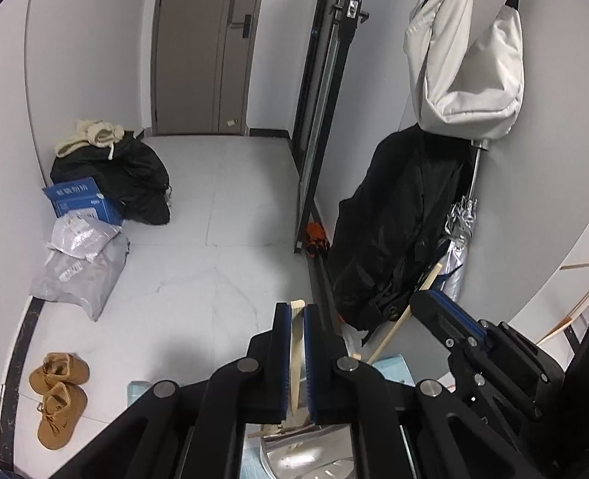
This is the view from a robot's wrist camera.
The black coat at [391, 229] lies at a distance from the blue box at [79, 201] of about 117cm.
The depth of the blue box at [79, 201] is 86cm.
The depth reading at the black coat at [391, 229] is 41cm.
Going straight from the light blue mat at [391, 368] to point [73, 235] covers 116cm.
